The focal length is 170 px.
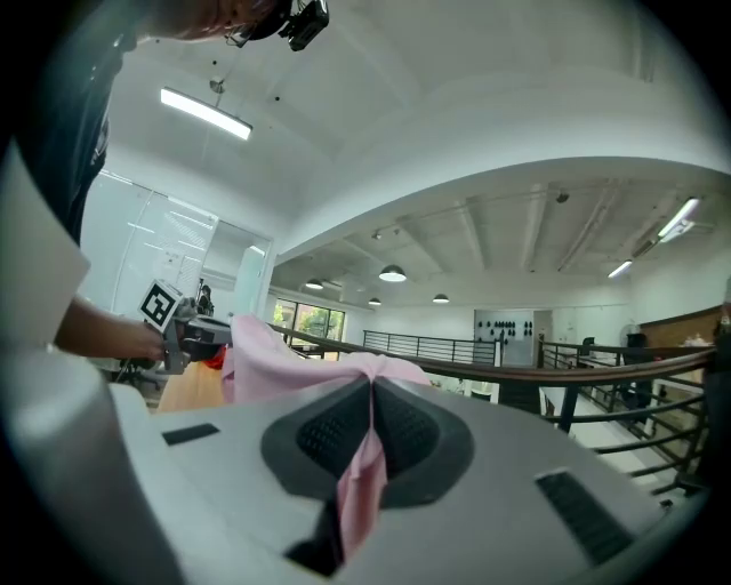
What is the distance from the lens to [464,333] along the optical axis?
6.078 metres

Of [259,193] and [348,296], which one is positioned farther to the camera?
[348,296]

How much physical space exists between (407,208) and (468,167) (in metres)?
0.602

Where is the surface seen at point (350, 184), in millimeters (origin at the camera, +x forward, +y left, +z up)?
(1936, 263, 1311)

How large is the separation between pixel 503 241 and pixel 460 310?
3.013 m

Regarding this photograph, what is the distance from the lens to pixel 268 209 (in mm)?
2688

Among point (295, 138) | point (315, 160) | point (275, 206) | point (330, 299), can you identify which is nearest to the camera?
point (295, 138)

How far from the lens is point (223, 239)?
2222mm

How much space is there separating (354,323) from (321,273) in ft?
9.015

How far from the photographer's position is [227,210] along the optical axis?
2.149 metres

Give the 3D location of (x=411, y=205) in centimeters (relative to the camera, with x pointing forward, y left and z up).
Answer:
(136.8, -34.6, 72.8)

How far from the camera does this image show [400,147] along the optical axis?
60.69 inches

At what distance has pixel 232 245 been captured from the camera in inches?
93.10

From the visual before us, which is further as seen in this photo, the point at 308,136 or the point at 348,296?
the point at 348,296

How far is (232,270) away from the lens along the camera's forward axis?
2.429m

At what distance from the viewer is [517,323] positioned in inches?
231.95

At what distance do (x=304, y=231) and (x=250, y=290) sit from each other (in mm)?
1384

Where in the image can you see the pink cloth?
[287,367]
